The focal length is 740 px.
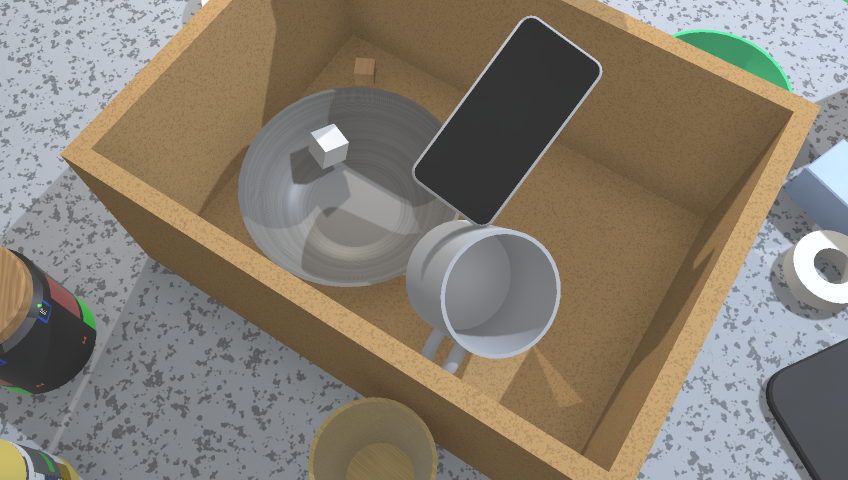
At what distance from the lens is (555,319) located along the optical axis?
606 mm

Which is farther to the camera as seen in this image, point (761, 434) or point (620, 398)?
point (761, 434)

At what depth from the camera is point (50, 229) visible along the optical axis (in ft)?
2.100

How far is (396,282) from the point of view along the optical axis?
2.029 ft

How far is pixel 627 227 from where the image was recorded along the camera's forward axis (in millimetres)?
640

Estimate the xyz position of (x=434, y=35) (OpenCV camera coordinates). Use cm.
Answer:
(0.9, -17.9, 64.9)

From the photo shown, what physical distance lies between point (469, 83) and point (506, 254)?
0.594 ft

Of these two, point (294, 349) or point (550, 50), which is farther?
point (294, 349)

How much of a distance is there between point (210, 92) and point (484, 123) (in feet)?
0.697

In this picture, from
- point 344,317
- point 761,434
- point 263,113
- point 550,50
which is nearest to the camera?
point 344,317

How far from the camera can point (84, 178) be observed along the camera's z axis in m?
0.496

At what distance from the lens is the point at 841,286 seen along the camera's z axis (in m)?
0.602

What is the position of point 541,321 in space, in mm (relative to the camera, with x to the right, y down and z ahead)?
(84, 58, 528)

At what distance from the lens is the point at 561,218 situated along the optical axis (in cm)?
64.3

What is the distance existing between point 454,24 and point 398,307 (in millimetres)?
241

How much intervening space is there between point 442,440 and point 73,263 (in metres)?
0.347

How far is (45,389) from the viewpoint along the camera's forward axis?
0.571 meters
